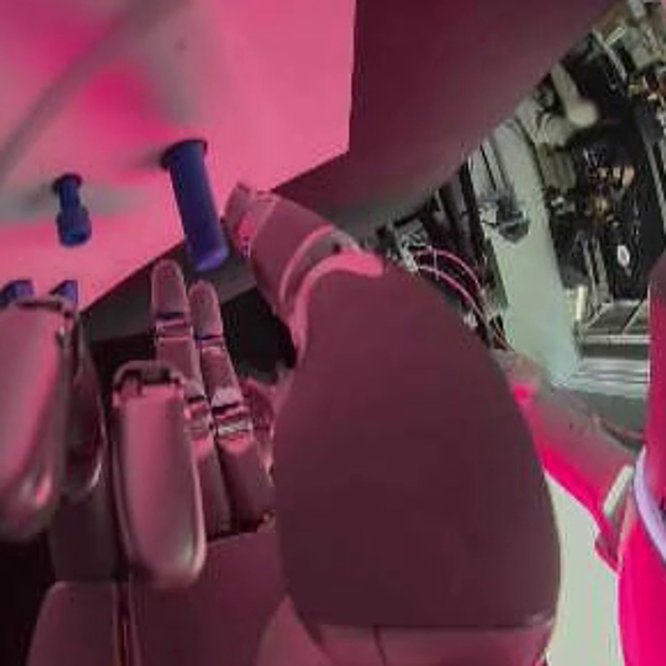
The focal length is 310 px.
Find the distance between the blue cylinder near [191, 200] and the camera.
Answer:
4.4 inches
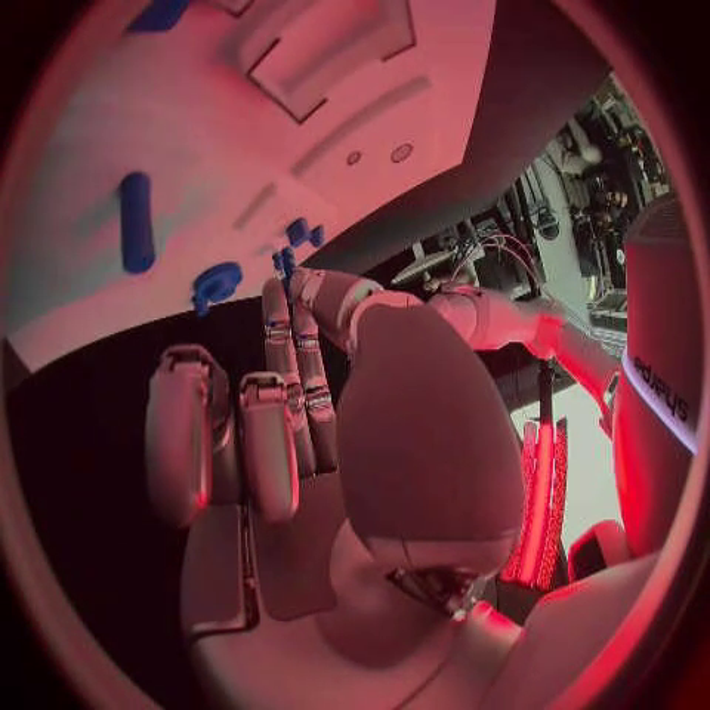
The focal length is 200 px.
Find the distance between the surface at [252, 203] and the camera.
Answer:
5.2 inches
